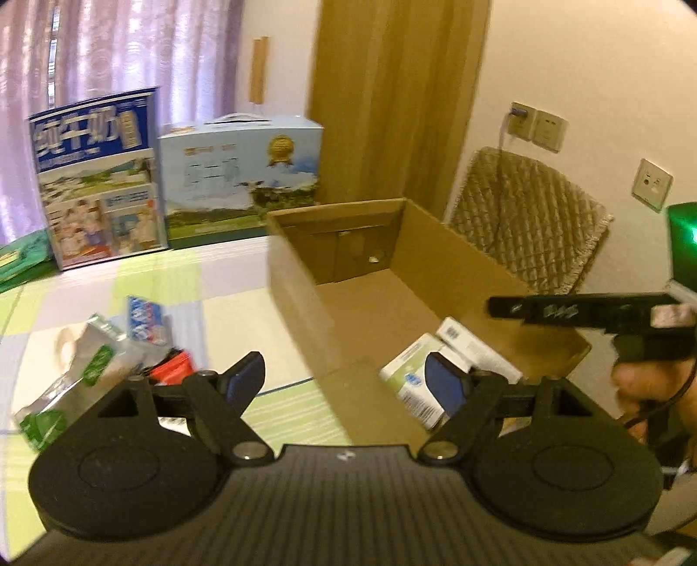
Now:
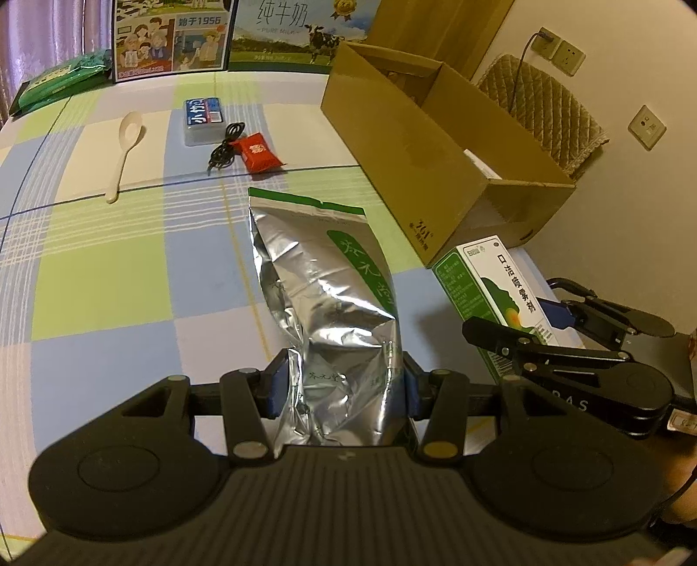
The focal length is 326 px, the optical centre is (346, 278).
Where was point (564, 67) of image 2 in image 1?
[547, 143]
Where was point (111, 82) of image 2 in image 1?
[58, 269]
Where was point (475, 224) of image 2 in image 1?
hidden
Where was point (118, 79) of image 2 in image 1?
[63, 268]
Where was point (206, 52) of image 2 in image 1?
[143, 232]
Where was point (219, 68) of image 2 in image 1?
[161, 247]
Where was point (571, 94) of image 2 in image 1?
[562, 176]
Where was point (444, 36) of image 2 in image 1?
[412, 146]
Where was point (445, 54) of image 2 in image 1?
[416, 166]
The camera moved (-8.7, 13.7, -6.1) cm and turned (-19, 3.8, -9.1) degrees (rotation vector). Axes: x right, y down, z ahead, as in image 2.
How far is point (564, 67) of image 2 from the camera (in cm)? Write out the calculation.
In image 1: (547, 143)
Lens distortion: too large to triangulate
Depth ≈ 60.4 cm
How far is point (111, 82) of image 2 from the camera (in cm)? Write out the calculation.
In image 1: (58, 269)
Lens distortion: too large to triangulate
Depth ≈ 39.7 cm
